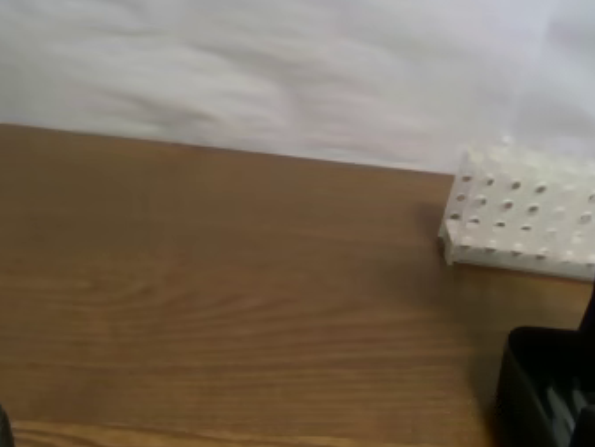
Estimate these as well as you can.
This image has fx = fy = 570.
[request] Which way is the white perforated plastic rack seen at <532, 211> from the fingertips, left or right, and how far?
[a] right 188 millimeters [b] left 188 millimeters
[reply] [a]
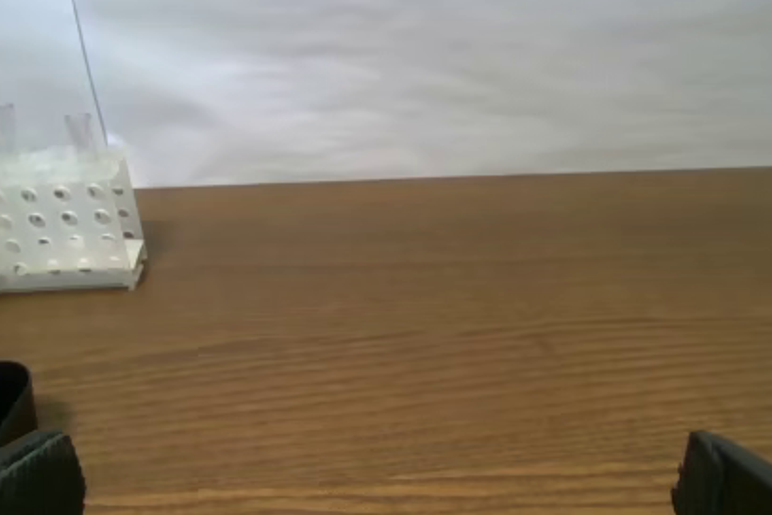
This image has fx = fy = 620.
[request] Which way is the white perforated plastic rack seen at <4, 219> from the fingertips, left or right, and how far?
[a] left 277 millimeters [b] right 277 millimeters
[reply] [a]
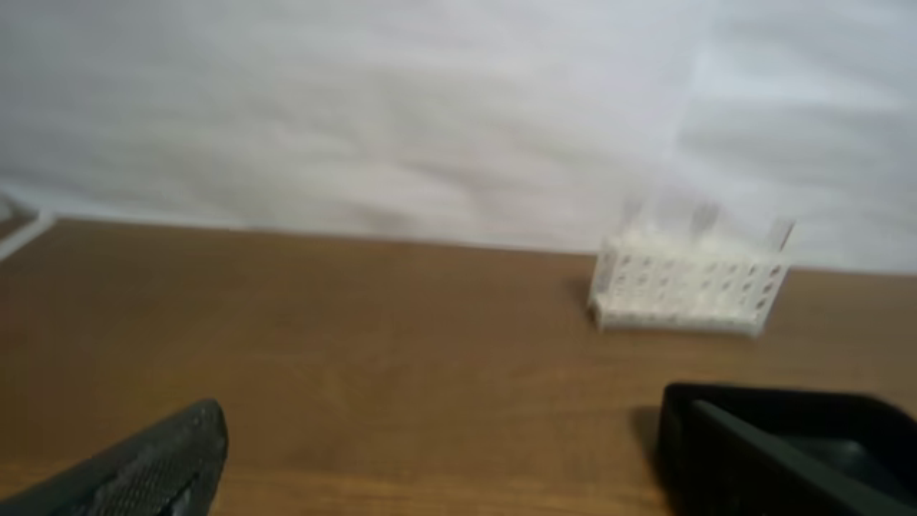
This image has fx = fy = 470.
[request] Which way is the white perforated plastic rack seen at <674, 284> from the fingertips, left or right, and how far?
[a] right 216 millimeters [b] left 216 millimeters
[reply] [a]
